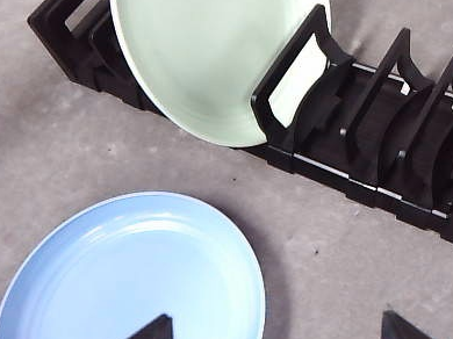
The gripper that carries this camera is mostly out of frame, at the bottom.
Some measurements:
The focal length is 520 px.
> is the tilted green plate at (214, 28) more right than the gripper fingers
no
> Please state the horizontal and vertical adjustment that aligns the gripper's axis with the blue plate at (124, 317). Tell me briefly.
Go 0.111 m to the left and 0.147 m down.
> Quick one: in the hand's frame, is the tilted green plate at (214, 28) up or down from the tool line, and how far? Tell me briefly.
Move 0.053 m up.
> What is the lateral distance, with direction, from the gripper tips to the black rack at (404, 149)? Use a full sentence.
The off-center distance of the black rack at (404, 149) from the gripper centerline is 0.083 m to the right.
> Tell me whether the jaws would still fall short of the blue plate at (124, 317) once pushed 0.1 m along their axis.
yes
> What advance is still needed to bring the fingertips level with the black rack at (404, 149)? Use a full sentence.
Depth-wise, along the approach, the black rack at (404, 149) lies in front of the fingers by 0.223 m.
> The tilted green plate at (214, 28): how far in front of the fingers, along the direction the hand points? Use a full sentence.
Projected onto the approach axis, the distance from the fingertips to the tilted green plate at (214, 28) comes to 0.322 m.
